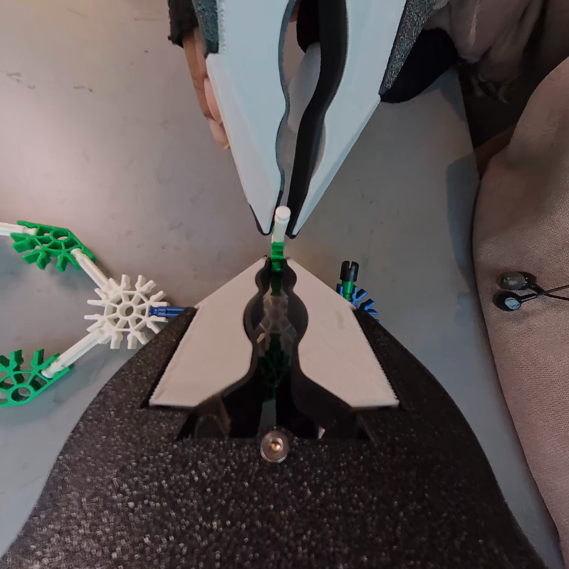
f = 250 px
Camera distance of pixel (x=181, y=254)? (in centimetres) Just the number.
15.1

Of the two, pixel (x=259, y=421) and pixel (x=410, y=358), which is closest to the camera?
pixel (x=410, y=358)

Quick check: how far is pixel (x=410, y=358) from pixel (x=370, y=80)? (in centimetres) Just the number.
9.9

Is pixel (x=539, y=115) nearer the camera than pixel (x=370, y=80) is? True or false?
False

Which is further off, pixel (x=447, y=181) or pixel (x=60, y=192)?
pixel (x=447, y=181)

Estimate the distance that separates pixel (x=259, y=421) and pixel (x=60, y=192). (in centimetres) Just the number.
17.3

